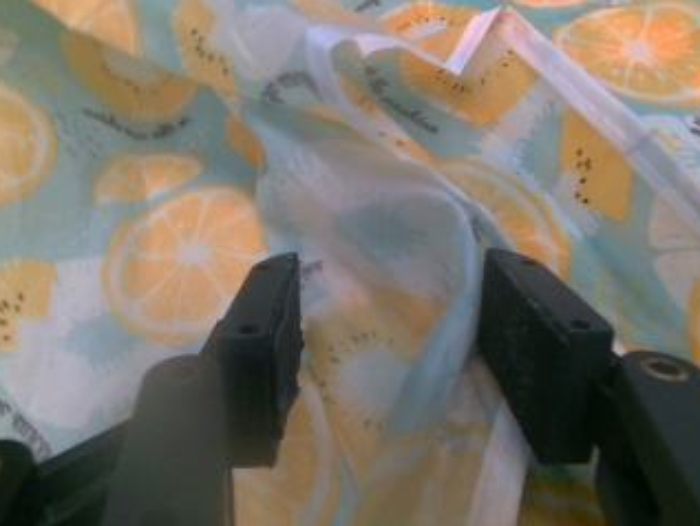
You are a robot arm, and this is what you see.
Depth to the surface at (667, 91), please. 14.4 cm
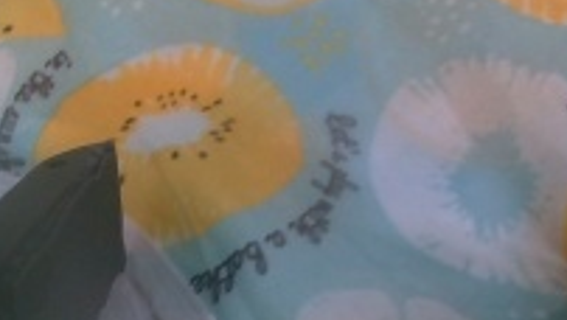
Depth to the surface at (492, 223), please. 9.7 cm
